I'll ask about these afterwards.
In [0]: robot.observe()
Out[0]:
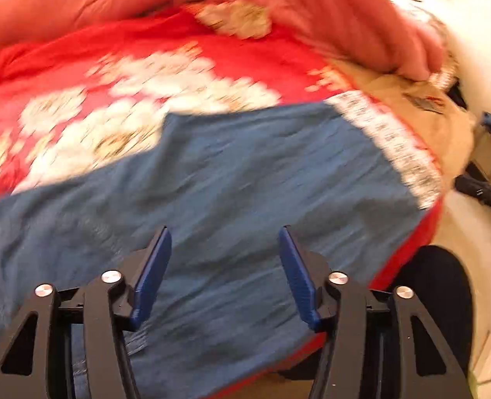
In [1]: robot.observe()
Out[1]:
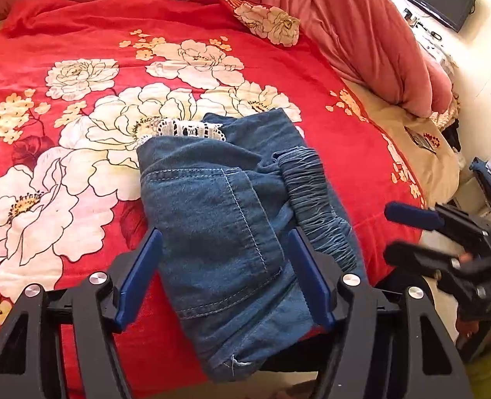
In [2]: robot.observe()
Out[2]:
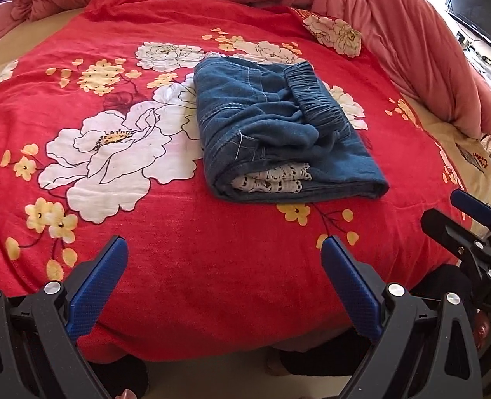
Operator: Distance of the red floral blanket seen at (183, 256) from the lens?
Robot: 15.5 cm or so.
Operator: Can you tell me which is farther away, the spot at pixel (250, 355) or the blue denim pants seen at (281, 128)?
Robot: It's the spot at pixel (250, 355).
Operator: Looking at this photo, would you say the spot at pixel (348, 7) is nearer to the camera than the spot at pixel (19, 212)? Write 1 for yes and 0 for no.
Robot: 0
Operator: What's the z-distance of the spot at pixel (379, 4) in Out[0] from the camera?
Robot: It's roughly 33.9 cm from the lens.
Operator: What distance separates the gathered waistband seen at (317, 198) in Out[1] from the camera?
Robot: 17.1 cm, roughly.
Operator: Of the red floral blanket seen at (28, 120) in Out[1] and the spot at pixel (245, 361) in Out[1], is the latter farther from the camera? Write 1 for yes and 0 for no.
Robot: 0
